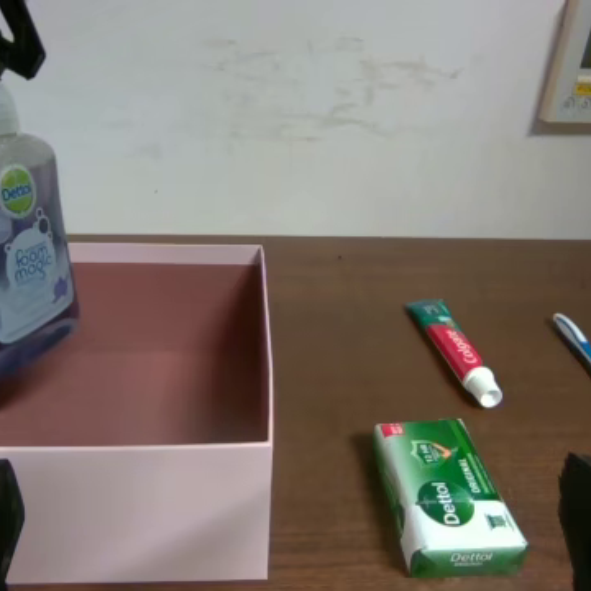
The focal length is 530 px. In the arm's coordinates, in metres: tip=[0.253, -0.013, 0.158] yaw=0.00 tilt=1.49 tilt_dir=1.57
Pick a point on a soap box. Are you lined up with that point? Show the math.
Soap box: at (457, 527)
Going straight down, the gripper lands: below the image
Error right in the image ~ 0.092 m
Error up in the image ~ 0.103 m
Image right, in the arm's axes = (cos(yaw), sin(yaw)) = (cos(0.00), sin(0.00)) = (1.000, 0.000)
Image up, in the arm's axes = (-sin(yaw), cos(yaw)) = (0.000, 1.000)
Move = error right * image right + error up * image up = 0.092 * (1.000, 0.000) + 0.103 * (0.000, 1.000) = (0.092, 0.103) m
New position = tip + move = (0.253, -0.013) + (0.092, 0.103) = (0.345, 0.090) m
Distance to move = sqrt(0.092**2 + 0.103**2) = 0.138 m
Lined up (within 0.02 m)? 0.138 >= 0.02, so no
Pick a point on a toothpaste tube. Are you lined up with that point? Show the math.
Toothpaste tube: at (429, 311)
Going straight down, the gripper lands: below the image
Error right in the image ~ 0.137 m
Error up in the image ~ 0.333 m
Image right, in the arm's axes = (cos(yaw), sin(yaw)) = (cos(0.00), sin(0.00)) = (1.000, 0.000)
Image up, in the arm's axes = (-sin(yaw), cos(yaw)) = (0.000, 1.000)
Move = error right * image right + error up * image up = 0.137 * (1.000, 0.000) + 0.333 * (0.000, 1.000) = (0.137, 0.333) m
New position = tip + move = (0.253, -0.013) + (0.137, 0.333) = (0.390, 0.320) m
Distance to move = sqrt(0.137**2 + 0.333**2) = 0.360 m
Lined up (within 0.02 m)? 0.360 >= 0.02, so no
